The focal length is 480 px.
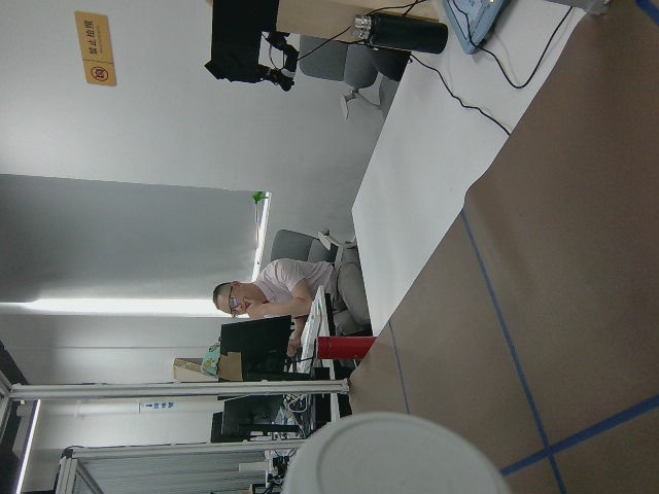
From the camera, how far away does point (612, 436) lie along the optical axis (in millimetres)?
500

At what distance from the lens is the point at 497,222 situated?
0.716 meters

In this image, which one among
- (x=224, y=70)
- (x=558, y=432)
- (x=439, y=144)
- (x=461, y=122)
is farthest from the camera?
(x=224, y=70)

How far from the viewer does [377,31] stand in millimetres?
1099

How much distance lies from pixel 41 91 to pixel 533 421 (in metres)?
2.919

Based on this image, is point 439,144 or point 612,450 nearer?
point 612,450

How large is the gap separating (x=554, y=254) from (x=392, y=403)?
622 millimetres

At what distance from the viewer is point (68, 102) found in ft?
8.784

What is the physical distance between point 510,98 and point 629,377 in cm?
56.7

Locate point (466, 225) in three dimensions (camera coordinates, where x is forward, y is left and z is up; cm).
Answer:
(80.3, -23.0, 3.3)

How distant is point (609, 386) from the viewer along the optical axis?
0.507 m

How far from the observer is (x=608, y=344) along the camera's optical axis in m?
0.511

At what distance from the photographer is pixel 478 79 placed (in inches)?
38.88

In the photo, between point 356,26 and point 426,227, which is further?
point 426,227

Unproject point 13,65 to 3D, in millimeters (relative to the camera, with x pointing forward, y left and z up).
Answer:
(2475, 1656, 943)

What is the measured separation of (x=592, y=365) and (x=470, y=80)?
2.269 ft

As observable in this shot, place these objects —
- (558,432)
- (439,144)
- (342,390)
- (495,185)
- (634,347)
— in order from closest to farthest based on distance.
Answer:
(634,347)
(558,432)
(495,185)
(439,144)
(342,390)

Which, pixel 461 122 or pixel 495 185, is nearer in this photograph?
pixel 495 185

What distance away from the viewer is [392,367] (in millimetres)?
1100

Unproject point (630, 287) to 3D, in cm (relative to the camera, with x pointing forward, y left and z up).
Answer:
(48.6, -30.7, -4.3)

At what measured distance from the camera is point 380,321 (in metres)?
1.476

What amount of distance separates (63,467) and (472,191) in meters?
1.782

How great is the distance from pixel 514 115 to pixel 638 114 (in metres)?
0.392
